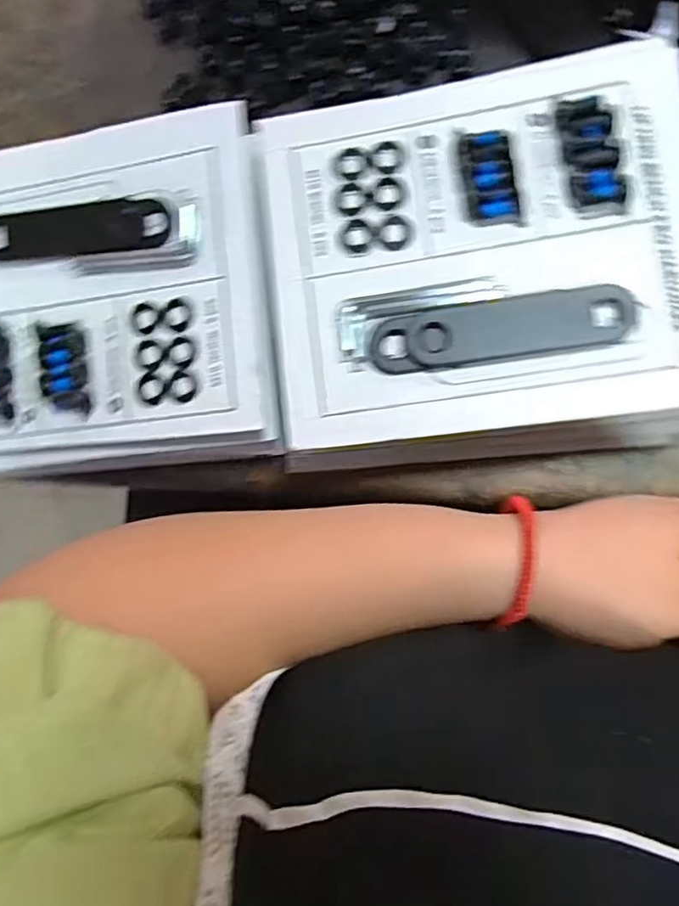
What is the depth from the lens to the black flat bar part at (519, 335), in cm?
32.0
